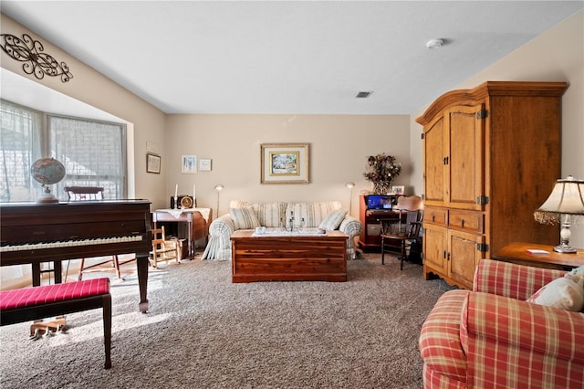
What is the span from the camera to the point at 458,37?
2.44 m

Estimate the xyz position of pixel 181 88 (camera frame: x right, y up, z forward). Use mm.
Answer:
(-1562, 1498, 3658)

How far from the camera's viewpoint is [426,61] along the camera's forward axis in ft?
9.49

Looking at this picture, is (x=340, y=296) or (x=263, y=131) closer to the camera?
(x=340, y=296)

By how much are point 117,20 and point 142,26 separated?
19cm

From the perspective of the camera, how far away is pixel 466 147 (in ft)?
8.05

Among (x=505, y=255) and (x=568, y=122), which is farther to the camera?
(x=568, y=122)

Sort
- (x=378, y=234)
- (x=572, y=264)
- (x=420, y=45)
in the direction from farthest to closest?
(x=378, y=234) → (x=420, y=45) → (x=572, y=264)

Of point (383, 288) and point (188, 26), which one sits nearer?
point (188, 26)

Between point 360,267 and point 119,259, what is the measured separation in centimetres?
359

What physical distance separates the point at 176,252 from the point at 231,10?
3248 millimetres

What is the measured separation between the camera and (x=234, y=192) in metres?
5.02

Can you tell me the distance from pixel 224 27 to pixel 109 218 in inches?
73.8

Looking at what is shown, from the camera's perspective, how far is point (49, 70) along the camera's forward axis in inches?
100

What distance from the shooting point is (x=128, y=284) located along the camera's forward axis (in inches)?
121

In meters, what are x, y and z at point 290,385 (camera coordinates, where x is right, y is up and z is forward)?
(-0.01, -1.08, 1.47)

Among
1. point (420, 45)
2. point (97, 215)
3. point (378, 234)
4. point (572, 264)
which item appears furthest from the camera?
point (378, 234)

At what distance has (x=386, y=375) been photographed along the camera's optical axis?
1.55 metres

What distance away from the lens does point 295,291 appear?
279cm

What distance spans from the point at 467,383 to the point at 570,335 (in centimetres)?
41

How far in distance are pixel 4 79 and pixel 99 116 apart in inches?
46.7

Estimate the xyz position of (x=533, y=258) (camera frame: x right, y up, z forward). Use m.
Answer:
(1.58, -0.42, 1.71)

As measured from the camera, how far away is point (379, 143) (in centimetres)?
504
